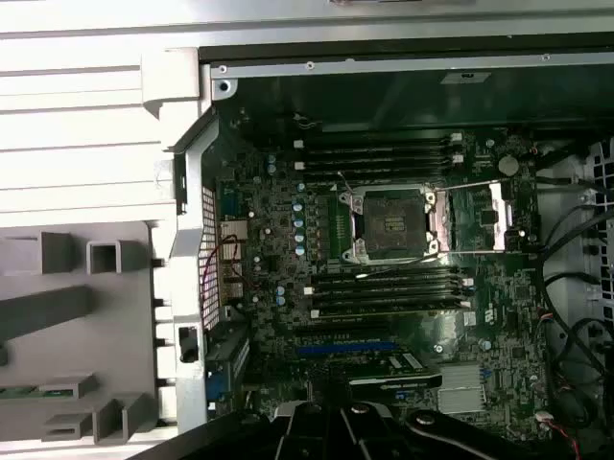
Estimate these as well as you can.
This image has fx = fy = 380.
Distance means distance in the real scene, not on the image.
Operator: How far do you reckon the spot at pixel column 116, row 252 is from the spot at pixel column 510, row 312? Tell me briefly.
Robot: Roughly 371 mm in a straight line.
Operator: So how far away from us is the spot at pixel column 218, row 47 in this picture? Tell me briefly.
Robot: I'd estimate 213 mm.
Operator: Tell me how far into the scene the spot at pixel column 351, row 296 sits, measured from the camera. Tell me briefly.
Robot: Somewhere near 360 mm.
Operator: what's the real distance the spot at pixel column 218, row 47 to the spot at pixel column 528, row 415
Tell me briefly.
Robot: Roughly 413 mm in a straight line.
